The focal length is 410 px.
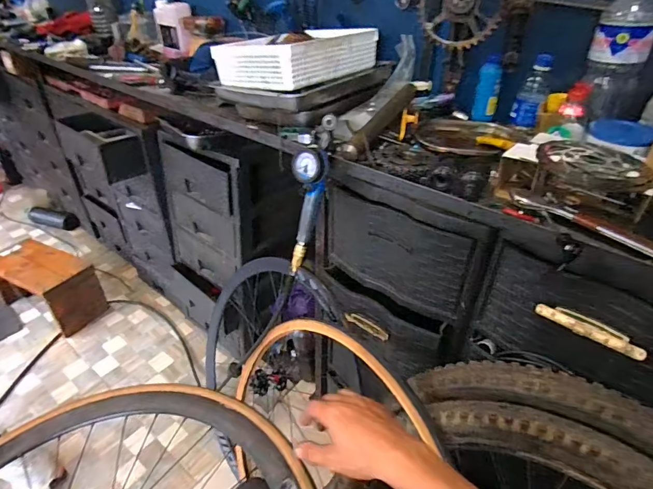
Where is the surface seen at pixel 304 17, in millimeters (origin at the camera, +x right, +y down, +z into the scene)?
(-60, -614, 1096)

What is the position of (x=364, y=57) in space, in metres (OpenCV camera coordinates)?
(0.090, -0.442, 0.959)

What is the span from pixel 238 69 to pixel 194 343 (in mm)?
1038

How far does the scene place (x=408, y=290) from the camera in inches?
31.06

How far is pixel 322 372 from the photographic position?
1166 mm

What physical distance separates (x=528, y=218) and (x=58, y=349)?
1.561 metres

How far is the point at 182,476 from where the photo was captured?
3.602 ft

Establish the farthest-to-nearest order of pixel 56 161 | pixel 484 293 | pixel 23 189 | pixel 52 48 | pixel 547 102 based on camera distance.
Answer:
pixel 23 189 > pixel 56 161 > pixel 52 48 > pixel 547 102 > pixel 484 293

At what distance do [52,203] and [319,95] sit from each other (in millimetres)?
1880

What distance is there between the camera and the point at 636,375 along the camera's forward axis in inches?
23.12

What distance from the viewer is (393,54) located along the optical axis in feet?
3.343

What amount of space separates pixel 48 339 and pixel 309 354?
96.6 cm

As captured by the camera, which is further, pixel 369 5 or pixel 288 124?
pixel 369 5

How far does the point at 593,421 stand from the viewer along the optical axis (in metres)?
0.557

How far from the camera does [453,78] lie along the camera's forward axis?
0.955 meters

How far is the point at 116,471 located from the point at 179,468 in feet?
0.638

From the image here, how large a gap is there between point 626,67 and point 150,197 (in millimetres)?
1286

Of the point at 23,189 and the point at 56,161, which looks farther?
the point at 23,189

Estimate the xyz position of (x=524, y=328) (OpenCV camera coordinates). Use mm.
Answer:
(328, 140, 673)

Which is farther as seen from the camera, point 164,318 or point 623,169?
point 164,318

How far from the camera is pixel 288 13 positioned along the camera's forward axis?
1.111 metres

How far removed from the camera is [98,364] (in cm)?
141.2

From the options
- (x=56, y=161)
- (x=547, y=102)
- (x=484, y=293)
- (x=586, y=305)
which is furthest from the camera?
(x=56, y=161)
